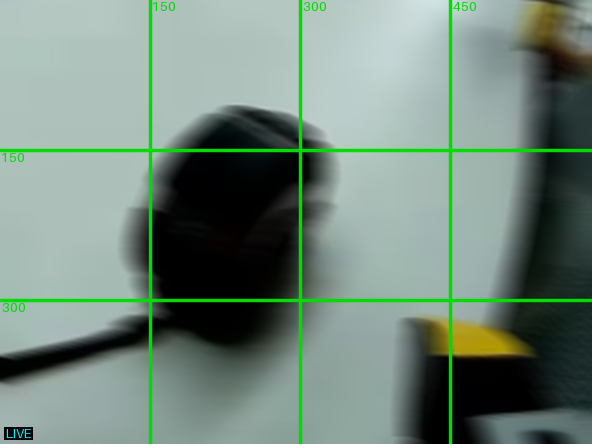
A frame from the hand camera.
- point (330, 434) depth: 19 cm
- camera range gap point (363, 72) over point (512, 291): 12 cm
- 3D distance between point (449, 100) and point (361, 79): 8 cm
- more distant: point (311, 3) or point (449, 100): point (311, 3)
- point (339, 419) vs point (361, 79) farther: point (361, 79)
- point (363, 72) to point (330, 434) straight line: 30 cm
